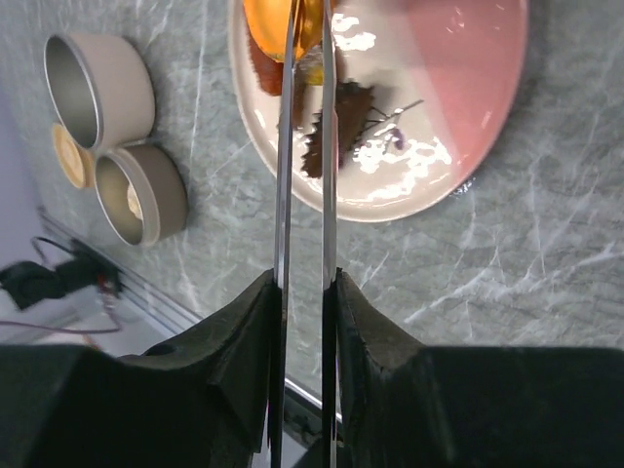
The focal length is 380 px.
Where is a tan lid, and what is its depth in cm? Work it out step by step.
Location: (74, 158)
Edge pixels: (55, 123), (91, 186)
Span in pixels = sqrt((91 - 55)^2 + (186 - 123)^2) = 73 px
Physical span: about 11.1 cm
Depth = focal length * physical span / span in pixels = 380 * 11.1 / 73 = 57.8 cm
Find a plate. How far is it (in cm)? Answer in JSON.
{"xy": [447, 54], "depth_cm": 20.0}
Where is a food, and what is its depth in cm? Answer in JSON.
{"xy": [354, 99], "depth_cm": 22.3}
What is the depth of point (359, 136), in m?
0.250
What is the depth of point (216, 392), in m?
0.063
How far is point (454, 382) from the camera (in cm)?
3.2
